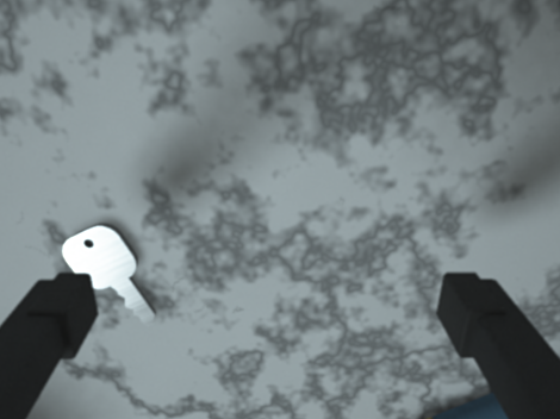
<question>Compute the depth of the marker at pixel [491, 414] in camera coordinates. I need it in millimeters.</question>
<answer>178 millimeters.</answer>
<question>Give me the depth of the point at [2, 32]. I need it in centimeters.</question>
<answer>13.1 centimeters.</answer>
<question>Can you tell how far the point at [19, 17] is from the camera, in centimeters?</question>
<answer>12.9 centimeters.</answer>
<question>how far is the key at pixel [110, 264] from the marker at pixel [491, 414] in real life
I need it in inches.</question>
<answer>6.2 inches.</answer>
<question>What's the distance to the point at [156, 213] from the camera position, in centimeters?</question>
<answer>15.5 centimeters.</answer>
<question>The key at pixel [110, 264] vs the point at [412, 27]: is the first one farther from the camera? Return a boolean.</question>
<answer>True</answer>
